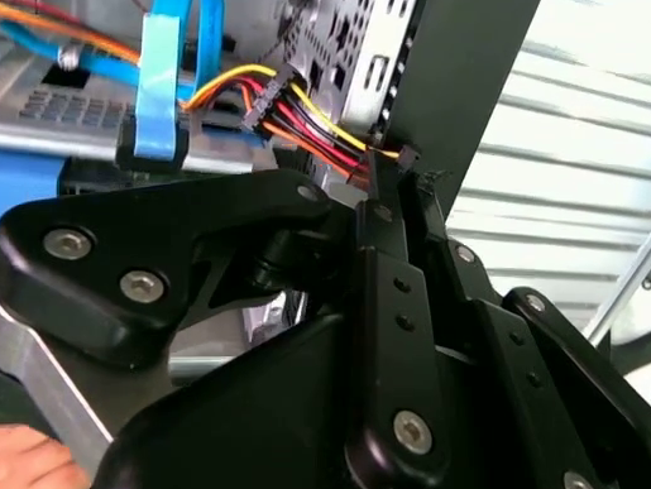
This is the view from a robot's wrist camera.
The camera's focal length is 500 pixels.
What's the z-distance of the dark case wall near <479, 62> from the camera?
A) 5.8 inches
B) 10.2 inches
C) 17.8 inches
A
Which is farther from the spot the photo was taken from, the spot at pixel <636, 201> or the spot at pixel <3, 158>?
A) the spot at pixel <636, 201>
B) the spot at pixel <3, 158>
A
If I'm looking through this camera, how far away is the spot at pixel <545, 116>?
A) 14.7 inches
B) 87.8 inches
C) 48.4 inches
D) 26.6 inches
A
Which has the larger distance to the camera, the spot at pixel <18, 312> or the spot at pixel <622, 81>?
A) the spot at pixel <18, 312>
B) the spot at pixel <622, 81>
B
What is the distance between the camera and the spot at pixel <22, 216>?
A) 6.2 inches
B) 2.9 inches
B
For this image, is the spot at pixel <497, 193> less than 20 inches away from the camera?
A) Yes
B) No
A
